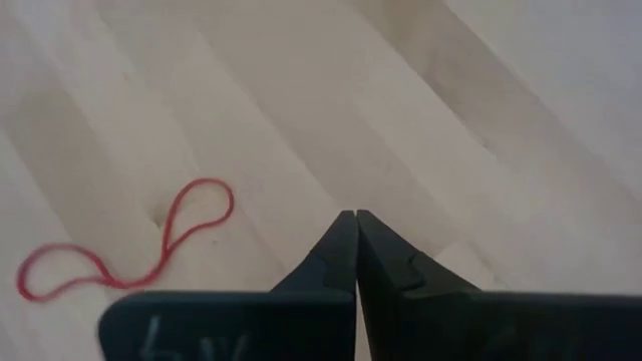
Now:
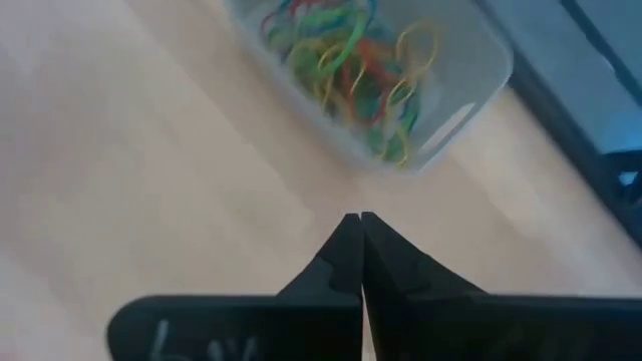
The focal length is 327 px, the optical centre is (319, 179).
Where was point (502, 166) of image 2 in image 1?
out of view
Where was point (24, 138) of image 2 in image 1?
out of view
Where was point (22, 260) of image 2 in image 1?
out of view
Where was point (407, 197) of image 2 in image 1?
out of view
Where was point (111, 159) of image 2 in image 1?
out of view
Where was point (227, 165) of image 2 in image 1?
out of view
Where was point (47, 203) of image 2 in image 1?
out of view
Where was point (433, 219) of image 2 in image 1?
out of view
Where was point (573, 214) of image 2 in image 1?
out of view
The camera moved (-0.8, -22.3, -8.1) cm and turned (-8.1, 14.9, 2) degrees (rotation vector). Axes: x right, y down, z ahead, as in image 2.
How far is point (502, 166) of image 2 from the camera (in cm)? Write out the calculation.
In image 1: out of view, so can't triangulate
Estimated depth ≈ 33.3 cm
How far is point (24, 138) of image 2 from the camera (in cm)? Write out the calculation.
In image 1: out of view, so can't triangulate
Estimated depth ≈ 24.7 cm
